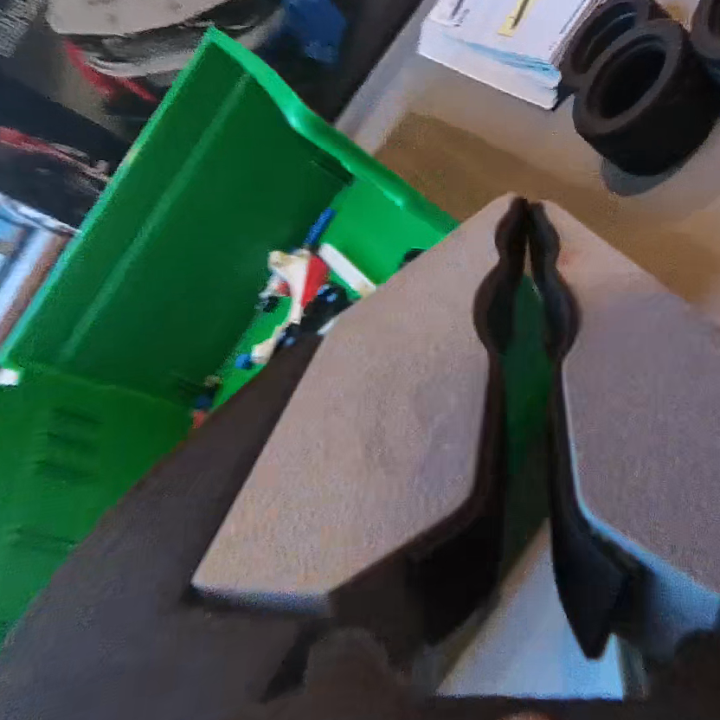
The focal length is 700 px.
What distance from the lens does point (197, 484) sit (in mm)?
83

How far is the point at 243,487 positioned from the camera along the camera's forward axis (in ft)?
0.27

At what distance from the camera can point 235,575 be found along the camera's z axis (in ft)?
0.24

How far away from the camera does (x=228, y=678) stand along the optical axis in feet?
0.22

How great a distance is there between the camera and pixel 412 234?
30.9 cm
